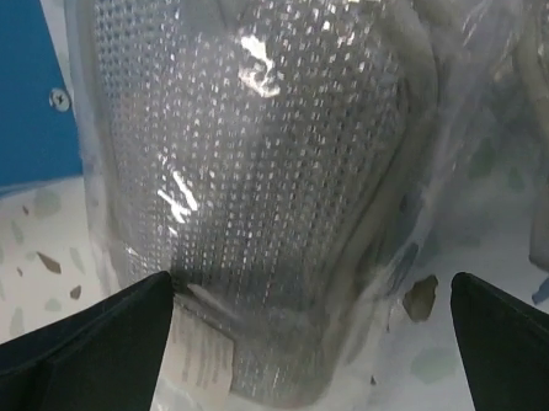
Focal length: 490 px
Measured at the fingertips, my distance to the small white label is 1.8 in.
